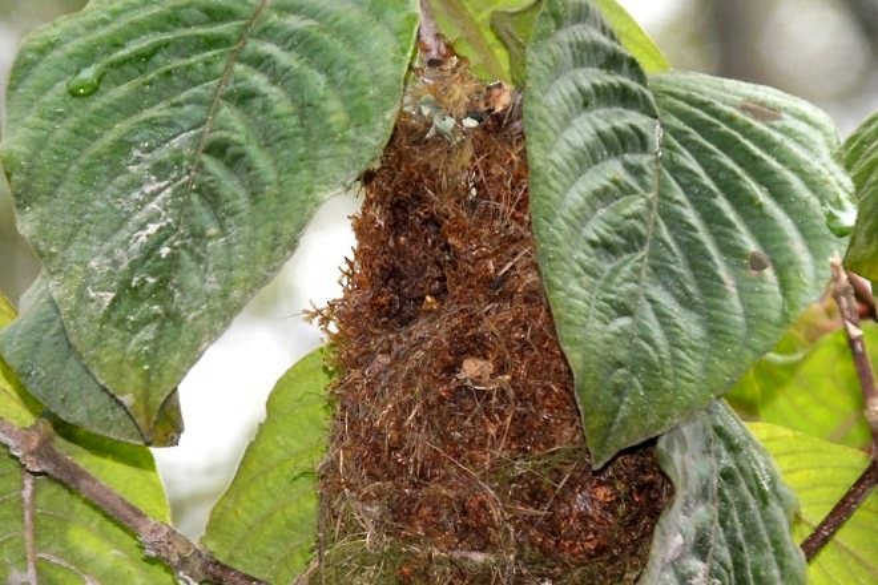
[request] For a two-finger grasp, how wide is the dry leaf fragment in nest at x=482, y=375?
[reply] 0.7 centimetres
[request] Nearer to camera: the green leaf at x=277, y=481, or the dry leaf fragment in nest at x=482, y=375?
A) the dry leaf fragment in nest
B) the green leaf
[reply] A
